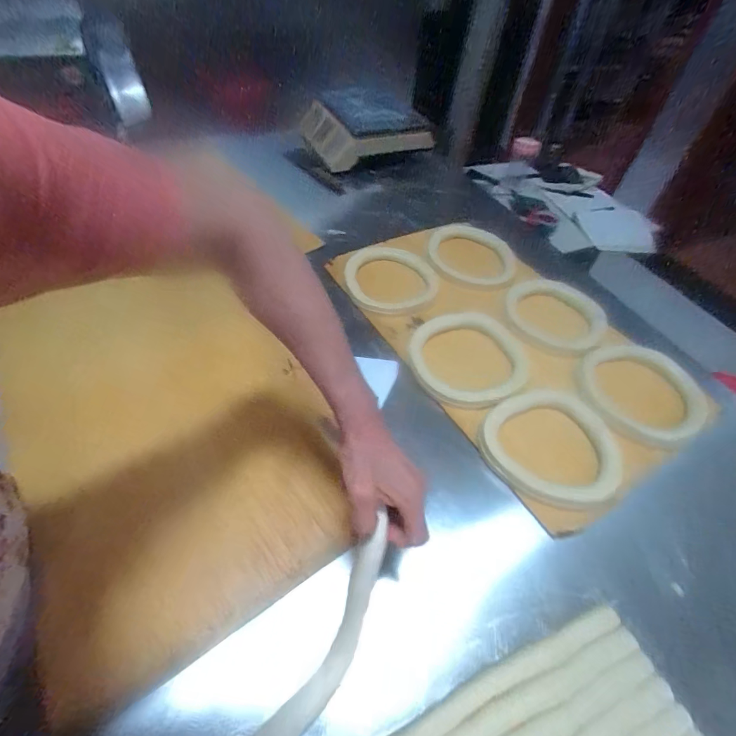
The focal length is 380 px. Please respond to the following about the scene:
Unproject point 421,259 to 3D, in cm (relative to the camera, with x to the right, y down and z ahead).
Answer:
(13.1, -26.5, 93.7)

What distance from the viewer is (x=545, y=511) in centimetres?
54.0

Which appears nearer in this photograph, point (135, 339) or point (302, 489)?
point (302, 489)

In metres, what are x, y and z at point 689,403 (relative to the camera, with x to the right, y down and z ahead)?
(0.598, 0.066, 0.712)

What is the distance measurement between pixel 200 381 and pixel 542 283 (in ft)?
2.621

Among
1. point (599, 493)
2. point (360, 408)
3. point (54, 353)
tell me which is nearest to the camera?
point (360, 408)

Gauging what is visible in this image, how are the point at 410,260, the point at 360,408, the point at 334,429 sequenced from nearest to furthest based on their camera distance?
1. the point at 360,408
2. the point at 334,429
3. the point at 410,260

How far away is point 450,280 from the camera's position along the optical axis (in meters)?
0.918

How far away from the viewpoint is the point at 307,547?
48.8 centimetres

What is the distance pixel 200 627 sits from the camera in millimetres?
422

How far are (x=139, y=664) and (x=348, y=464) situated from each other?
310 mm

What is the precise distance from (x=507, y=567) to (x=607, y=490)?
0.657 metres

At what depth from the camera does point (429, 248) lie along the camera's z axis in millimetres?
1011

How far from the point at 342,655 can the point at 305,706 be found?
0.054 meters

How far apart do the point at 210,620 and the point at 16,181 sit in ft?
1.460

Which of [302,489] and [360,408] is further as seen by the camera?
[302,489]

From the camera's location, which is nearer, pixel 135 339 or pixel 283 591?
pixel 283 591

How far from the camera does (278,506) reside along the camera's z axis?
522mm

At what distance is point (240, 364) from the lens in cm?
65.4

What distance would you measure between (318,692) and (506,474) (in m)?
0.354

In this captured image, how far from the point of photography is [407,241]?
3.412 ft

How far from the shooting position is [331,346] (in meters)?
0.356

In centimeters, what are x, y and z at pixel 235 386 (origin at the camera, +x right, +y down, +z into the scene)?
(-22.7, 3.1, 65.5)
